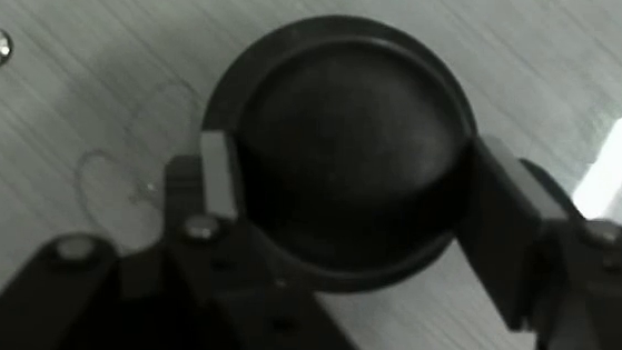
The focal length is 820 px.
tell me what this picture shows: a round, dark object sits between the two fingers of a gripper, over a light grey surface with faint diagonal lines.
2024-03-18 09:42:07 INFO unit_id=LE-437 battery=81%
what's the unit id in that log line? LE-437
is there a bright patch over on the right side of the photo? yes, there's a bright white patch near the right edge.
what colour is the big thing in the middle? black
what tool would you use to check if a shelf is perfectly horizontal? a spirit level
Estimate depth: the black knob at (x=355, y=127). In cm, please. A rough figure will do. 16 cm
